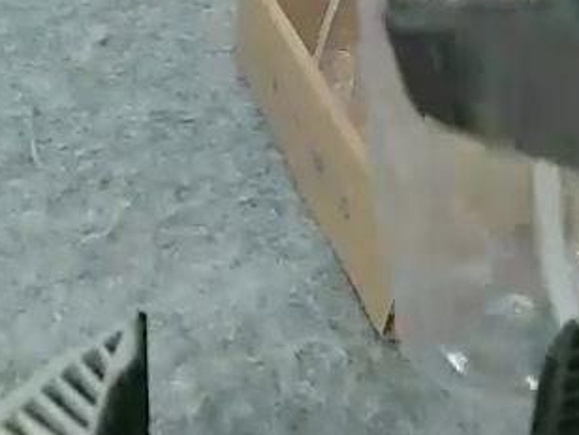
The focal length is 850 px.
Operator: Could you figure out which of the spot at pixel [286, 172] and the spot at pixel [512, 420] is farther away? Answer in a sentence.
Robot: The spot at pixel [286, 172] is further.
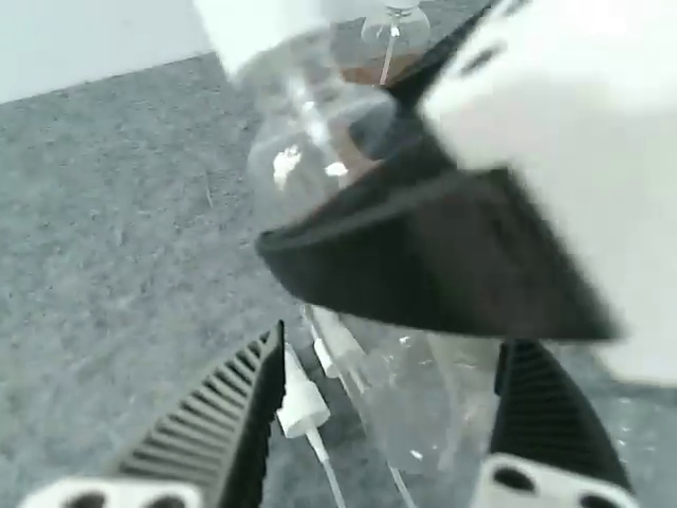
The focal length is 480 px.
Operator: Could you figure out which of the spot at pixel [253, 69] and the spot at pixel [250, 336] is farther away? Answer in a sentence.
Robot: The spot at pixel [250, 336] is further.
